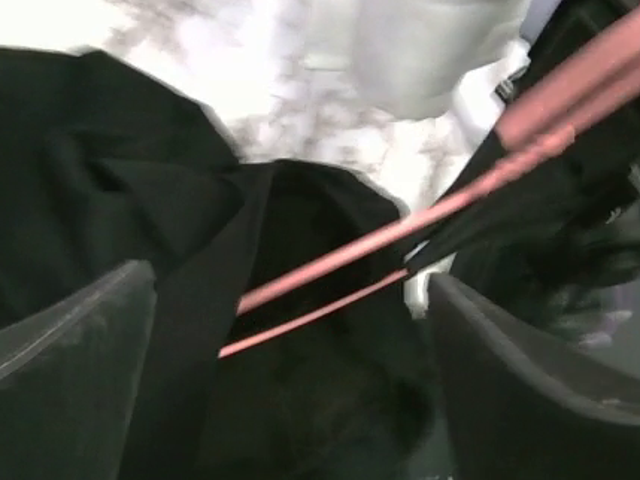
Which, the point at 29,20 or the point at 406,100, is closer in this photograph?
the point at 406,100

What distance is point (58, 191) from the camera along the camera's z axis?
374 mm

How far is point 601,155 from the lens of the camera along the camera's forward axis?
7.95 inches

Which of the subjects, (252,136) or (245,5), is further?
(245,5)

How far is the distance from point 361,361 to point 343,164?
0.585 feet

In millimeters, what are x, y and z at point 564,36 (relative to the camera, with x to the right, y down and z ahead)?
(83, -69, 196)

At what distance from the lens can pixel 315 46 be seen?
11.35 inches

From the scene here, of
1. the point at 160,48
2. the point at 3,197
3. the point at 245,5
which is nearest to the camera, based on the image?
the point at 3,197

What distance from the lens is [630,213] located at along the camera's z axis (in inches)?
16.71

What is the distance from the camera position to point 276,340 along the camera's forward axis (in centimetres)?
38.8

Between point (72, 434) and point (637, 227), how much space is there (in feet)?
1.369

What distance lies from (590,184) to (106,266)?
10.96 inches

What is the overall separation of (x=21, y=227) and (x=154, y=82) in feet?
0.494

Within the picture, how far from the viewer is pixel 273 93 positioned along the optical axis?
0.495 metres

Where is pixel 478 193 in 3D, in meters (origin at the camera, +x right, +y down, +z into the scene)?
(0.062, -0.019, 0.229)

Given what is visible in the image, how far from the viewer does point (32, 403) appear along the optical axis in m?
0.090

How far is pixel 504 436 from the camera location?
90mm

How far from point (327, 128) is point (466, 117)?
0.490 ft

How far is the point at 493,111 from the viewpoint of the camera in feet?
1.919

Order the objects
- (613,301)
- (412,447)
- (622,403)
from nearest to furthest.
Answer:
(622,403) < (412,447) < (613,301)

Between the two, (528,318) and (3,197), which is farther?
(528,318)

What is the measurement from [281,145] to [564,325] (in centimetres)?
30.9

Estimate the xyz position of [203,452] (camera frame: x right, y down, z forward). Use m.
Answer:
(-0.069, 0.126, 0.350)
